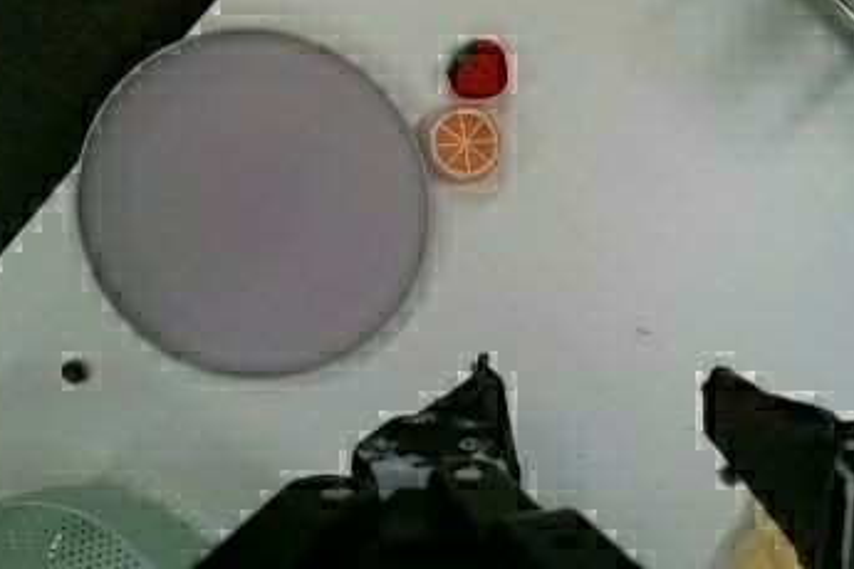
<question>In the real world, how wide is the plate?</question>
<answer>0.230 metres</answer>
